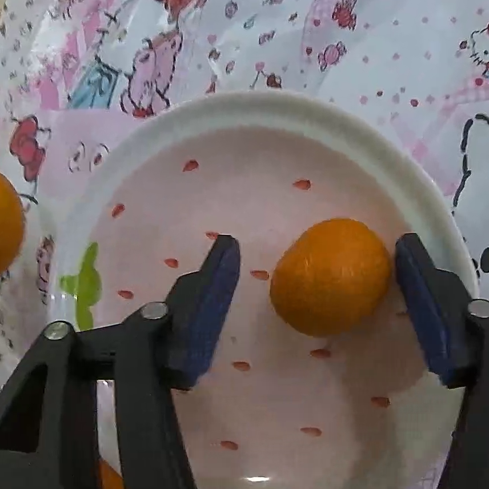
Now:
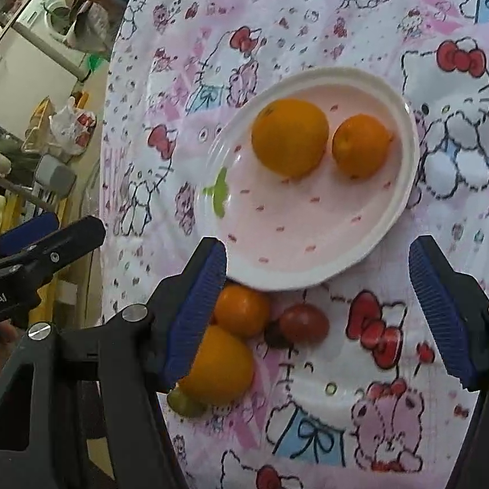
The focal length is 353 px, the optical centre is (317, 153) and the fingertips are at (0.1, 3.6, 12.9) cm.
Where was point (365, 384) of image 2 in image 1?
out of view
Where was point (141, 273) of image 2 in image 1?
[4, 348]
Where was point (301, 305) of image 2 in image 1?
out of view
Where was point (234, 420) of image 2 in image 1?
out of view
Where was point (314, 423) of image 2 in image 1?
out of view
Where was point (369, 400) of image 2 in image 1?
out of view
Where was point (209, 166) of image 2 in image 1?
[73, 229]
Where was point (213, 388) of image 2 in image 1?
out of view
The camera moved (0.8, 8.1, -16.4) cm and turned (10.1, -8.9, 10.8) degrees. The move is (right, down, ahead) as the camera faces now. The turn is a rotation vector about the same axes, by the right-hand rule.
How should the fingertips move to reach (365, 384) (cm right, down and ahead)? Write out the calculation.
Match in image 1: out of view, so can't triangulate
Depth ≈ 18.0 cm
Right of the camera ≈ 2.9 cm
Down from the camera ≈ 14.0 cm
From the fingertips = (right, down, depth) − fingertips = (2.9, 14.0, 18.0) − (0.1, 3.6, 12.9) = (2.8, 10.4, 5.1) cm
Between the fingers? no
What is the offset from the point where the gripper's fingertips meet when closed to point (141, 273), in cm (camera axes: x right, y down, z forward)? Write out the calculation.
Match in image 1: (4, 348)
Lens distortion: too large to triangulate
Depth ≈ 30.8 cm
Right of the camera ≈ -17.6 cm
Down from the camera ≈ 12.0 cm
From the fingertips = (right, down, depth) − fingertips = (-17.6, 12.0, 30.8) − (0.1, 3.6, 12.9) = (-17.7, 8.4, 17.9) cm
Between the fingers? no
